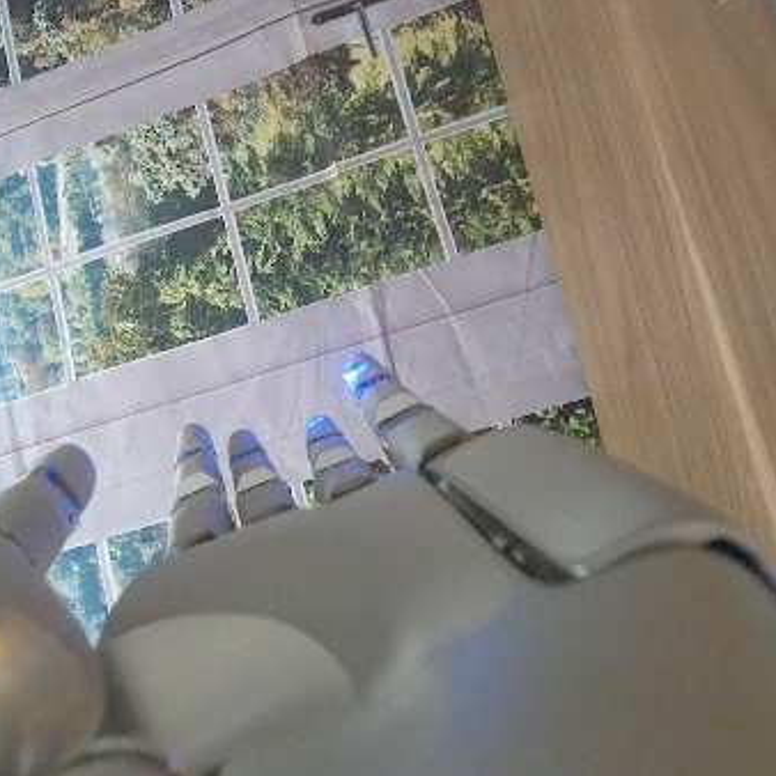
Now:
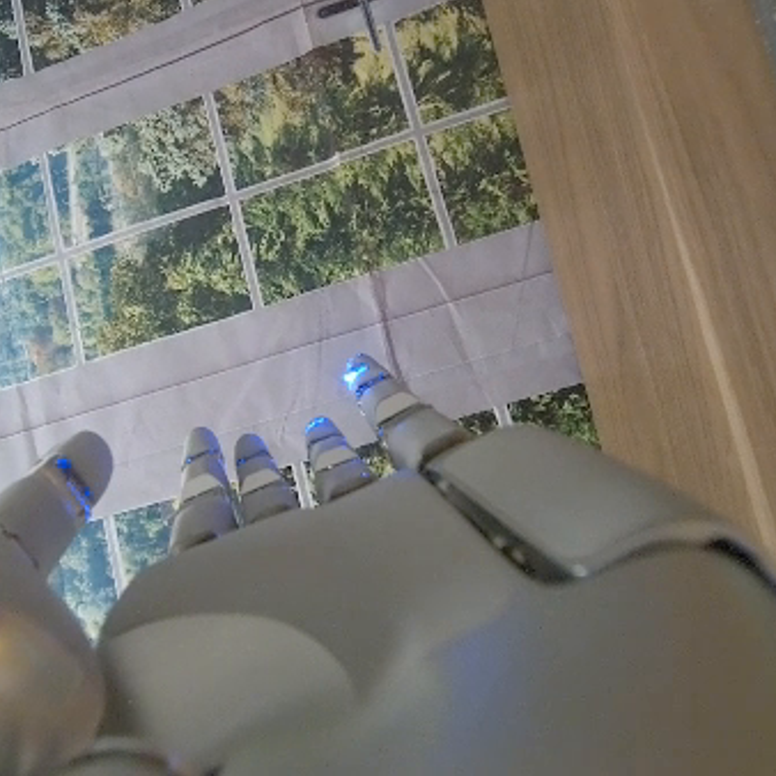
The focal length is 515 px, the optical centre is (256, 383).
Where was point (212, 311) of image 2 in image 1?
[206, 325]
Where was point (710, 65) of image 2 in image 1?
[728, 73]
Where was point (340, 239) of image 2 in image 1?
[338, 251]
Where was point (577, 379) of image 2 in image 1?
[584, 394]
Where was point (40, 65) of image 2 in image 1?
[27, 74]
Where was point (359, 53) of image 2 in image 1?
[355, 60]
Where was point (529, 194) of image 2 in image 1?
[531, 203]
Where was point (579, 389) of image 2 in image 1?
[586, 403]
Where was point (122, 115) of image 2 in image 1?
[113, 125]
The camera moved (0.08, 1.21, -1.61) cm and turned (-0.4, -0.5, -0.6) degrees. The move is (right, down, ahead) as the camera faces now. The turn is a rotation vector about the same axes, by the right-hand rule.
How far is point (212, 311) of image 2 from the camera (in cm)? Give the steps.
Same point in image 1: (206, 325)
Lens distortion: small
Corrected for the turn = (206, 325) rotated by (0.4, 0.5, 0.6) degrees = (211, 321)
Shift in y = 321 - 311 = 10 px
Pixels from centre = 321 - 383 = -62 px
Depth = (focal length * move down - pixels from centre * move ahead) / shift = (515 * 1.21 - (-62) * (-1.61)) / 10 = (623.15 - 99.82) / 10 = 523.33 / 10 = 52.3 cm
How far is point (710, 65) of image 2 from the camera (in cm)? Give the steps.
Same point in image 1: (728, 73)
Lens distortion: small, but non-square pixels can throw off triangulation
Depth: about 27.1 cm
